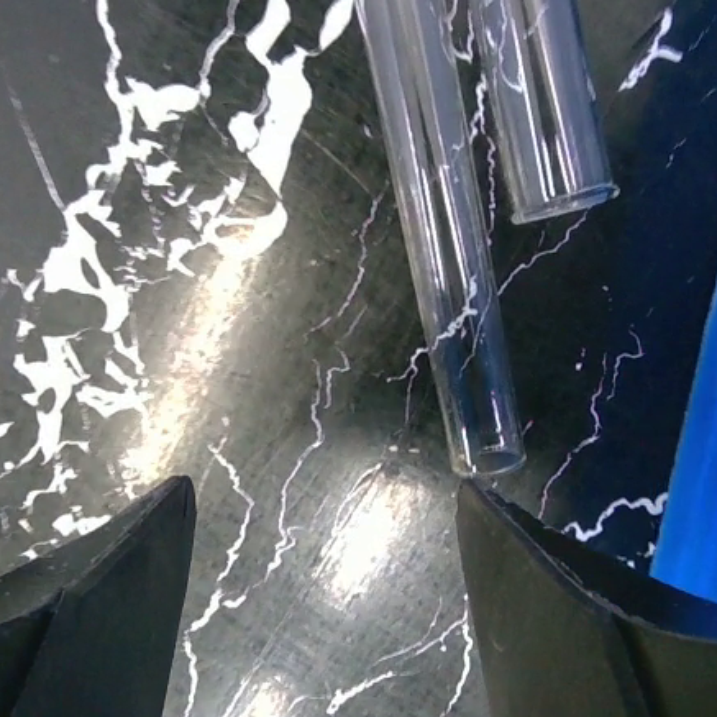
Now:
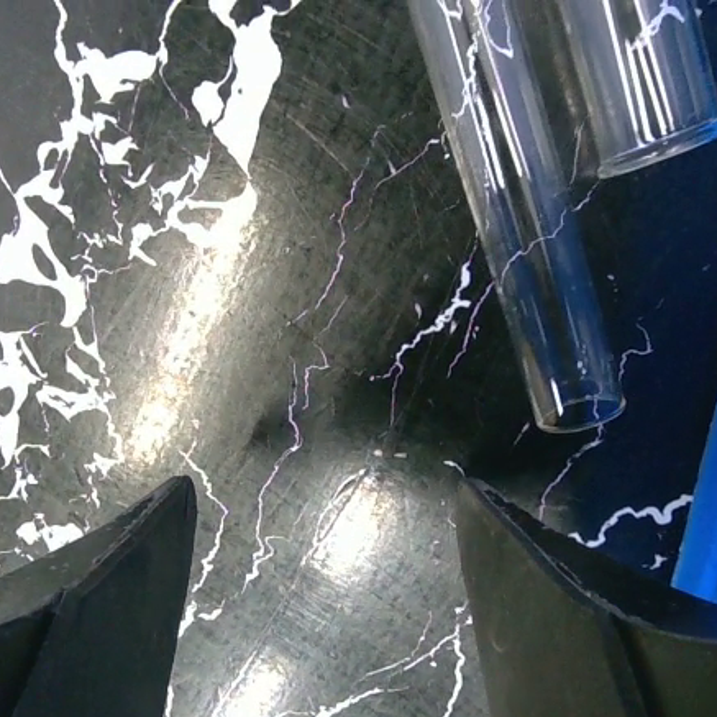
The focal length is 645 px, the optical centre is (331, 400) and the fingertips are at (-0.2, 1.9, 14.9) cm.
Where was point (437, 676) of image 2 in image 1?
[446, 660]
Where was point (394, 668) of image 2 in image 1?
[406, 653]
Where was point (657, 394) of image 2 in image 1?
[647, 395]
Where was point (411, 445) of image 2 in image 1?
[424, 441]
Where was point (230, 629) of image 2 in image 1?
[252, 616]
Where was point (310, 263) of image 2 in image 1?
[334, 274]
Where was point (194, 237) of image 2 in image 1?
[228, 250]
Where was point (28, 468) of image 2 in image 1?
[68, 463]
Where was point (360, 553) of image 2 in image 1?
[375, 543]
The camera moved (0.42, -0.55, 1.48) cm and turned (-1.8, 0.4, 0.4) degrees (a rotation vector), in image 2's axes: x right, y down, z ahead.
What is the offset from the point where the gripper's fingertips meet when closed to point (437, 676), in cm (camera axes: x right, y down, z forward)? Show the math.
Same point in image 1: (446, 660)
Lens distortion: small
Corrected for the turn = (446, 660) rotated by (1.8, -0.4, -0.4) degrees = (442, 636)
Parallax in y = 636 − 676 = -40 px
Pixels from centre = 636 − 400 = 236 px
Depth = (focal length × move down − pixels from centre × move ahead) / parallax = (645 × (-0.55) − 236 × 1.48) / (-40) = (-354.75 − 349.28) / (-40) = -704.03 / (-40) = 17.6 cm
Right of the camera = (x − centre x) × depth / focal length = (437 − 331) × 17.6 / 645 = 2.9 cm
Down from the camera = (y − centre y) × depth / focal length = (676 − 400) × 17.6 / 645 = 7.5 cm
Offset = (right, down, depth) − fingertips = (2.9, 7.5, 17.6) − (-0.2, 1.9, 14.9) = (3.1, 5.6, 2.7) cm
Between the fingers? no
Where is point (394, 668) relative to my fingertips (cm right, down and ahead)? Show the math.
Same point in image 1: (406, 653)
Lens distortion: small
Corrected for the turn = (406, 653) rotated by (1.8, -0.4, -0.4) degrees = (402, 629)
Parallax in y = 629 − 668 = -39 px
Pixels from centre = 629 − 400 = 229 px
Depth = (focal length × move down − pixels from centre × move ahead) / parallax = (645 × (-0.55) − 229 × 1.48) / (-39) = (-354.75 − 338.92) / (-39) = -693.67 / (-39) = 17.8 cm
Right of the camera = (x − centre x) × depth / focal length = (394 − 331) × 17.8 / 645 = 1.7 cm
Down from the camera = (y − centre y) × depth / focal length = (668 − 400) × 17.8 / 645 = 7.4 cm
Offset = (right, down, depth) − fingertips = (1.7, 7.4, 17.8) − (-0.2, 1.9, 14.9) = (1.9, 5.5, 2.9) cm
Between the fingers? no
